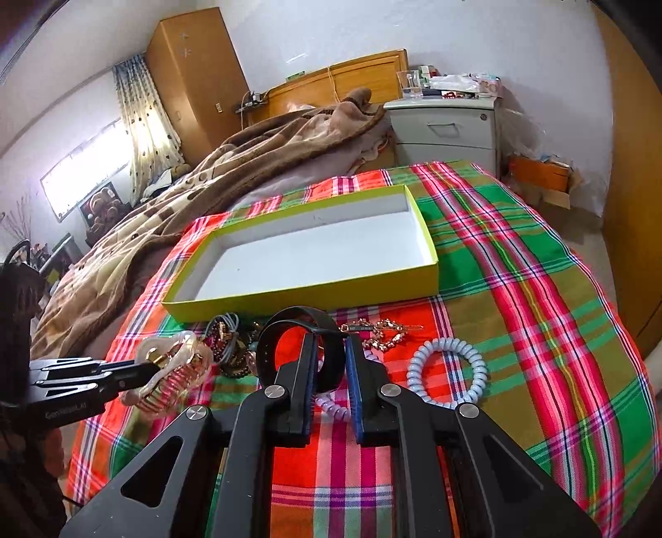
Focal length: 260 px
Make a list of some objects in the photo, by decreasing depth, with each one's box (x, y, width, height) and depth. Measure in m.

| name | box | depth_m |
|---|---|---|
| brown blanket | [31, 88, 353, 271] | 0.825 |
| gray nightstand | [384, 97, 116, 80] | 0.733 |
| yellow-green box | [163, 185, 276, 137] | 0.257 |
| gold beaded bracelet | [341, 318, 83, 35] | 0.183 |
| light blue coiled bracelet | [407, 338, 81, 71] | 0.125 |

